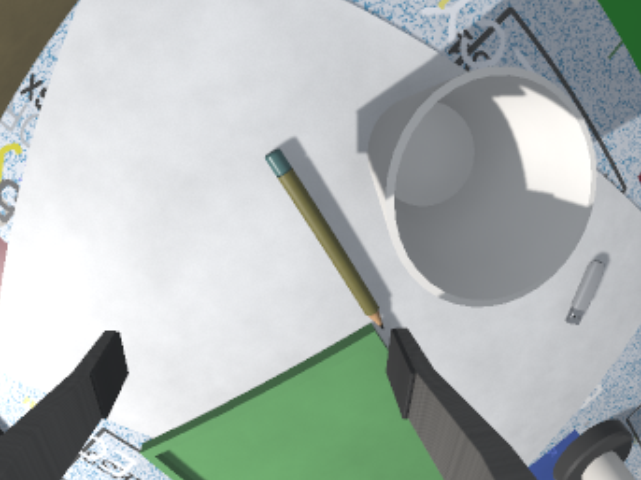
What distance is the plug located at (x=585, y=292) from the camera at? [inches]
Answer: About 10.4 inches from the camera.
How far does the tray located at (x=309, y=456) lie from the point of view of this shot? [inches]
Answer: 11.5 inches from the camera.
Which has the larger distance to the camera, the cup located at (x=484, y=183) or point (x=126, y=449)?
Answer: Farther: point (x=126, y=449)
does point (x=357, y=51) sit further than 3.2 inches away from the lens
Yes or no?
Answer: yes
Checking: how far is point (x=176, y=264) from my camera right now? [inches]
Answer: Somewhere near 9.1 inches.
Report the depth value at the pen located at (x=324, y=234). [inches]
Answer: It's roughly 8.9 inches from the lens.
